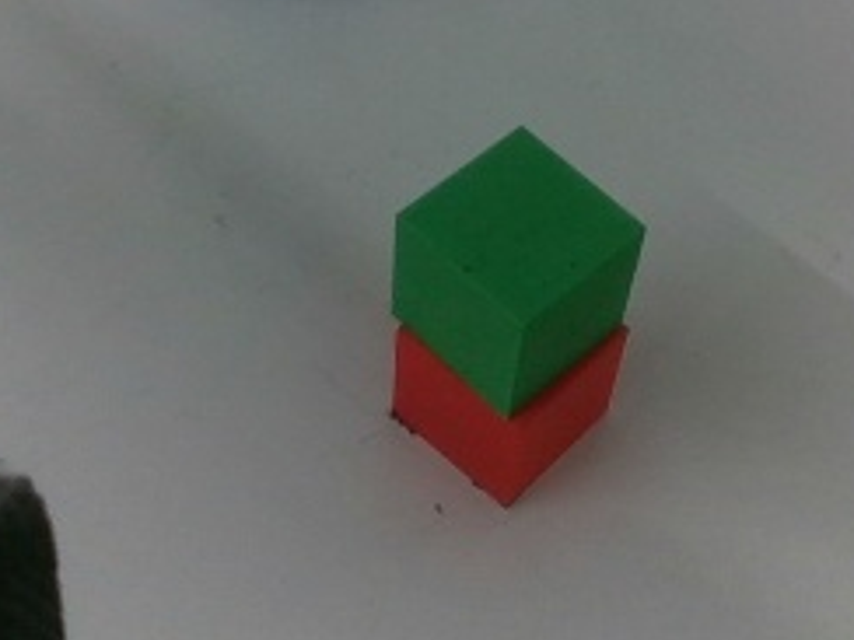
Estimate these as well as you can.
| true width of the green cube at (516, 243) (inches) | 2.6 |
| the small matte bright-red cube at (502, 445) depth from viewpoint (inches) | 18.7 |
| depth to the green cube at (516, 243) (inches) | 16.9 |
